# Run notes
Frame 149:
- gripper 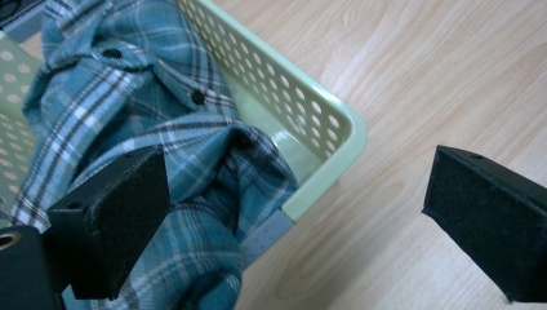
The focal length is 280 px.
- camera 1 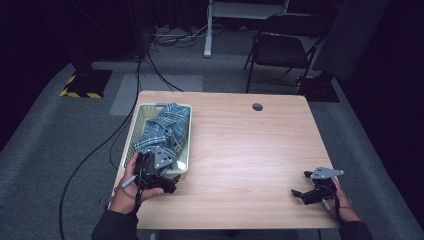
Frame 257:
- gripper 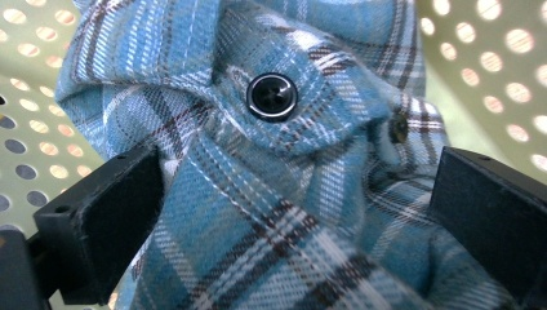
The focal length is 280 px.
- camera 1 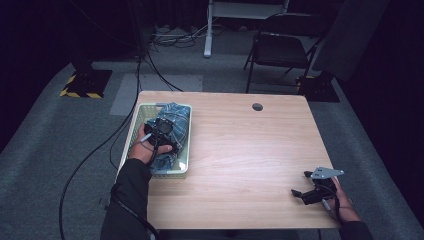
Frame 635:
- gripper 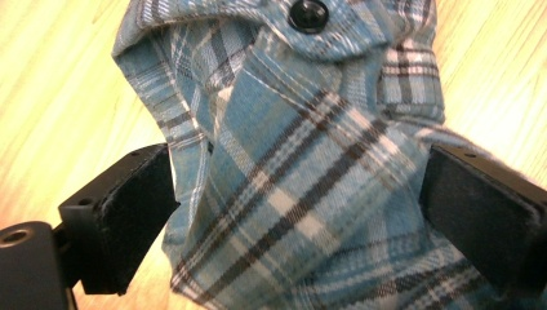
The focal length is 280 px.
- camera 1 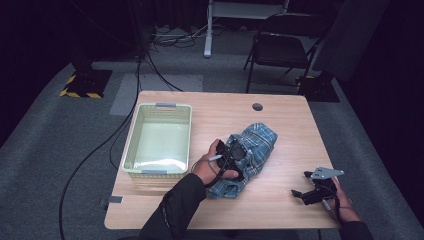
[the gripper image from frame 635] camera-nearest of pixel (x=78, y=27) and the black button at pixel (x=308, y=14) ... the black button at pixel (x=308, y=14)
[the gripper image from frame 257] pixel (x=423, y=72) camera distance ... 12.4 cm
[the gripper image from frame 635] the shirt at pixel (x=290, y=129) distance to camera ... 6.9 cm
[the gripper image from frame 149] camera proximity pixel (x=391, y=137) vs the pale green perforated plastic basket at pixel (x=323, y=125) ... the pale green perforated plastic basket at pixel (x=323, y=125)
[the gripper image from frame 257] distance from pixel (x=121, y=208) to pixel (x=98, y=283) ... 1.7 cm
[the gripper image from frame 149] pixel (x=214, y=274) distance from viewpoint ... 11.2 cm
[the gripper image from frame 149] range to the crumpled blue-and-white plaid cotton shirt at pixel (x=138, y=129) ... 15.9 cm
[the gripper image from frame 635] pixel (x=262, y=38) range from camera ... 7.5 cm
